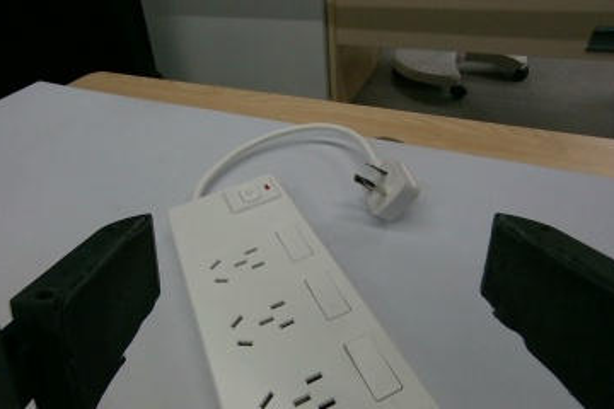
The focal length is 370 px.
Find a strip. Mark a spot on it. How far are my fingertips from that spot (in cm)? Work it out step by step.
Where the fingertips would meet: pixel (316, 225), depth ≈ 11.2 cm
Strip: pixel (285, 314), depth ≈ 19.3 cm
Ahead = object depth - fingertip depth = 19.3 - 11.2 = 8.1 cm
Right of the fingertips ≈ -1.0 cm
Down from the fingertips ≈ 5.1 cm
Straight-line distance = sqrt(ahead^2 + right^2 + down^2) = sqrt(8.1^2 + (-1.0)^2 + 5.1^2) = 9.6 cm
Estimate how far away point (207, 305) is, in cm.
20.4
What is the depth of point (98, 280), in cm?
6.8
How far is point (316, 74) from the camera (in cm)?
146.9
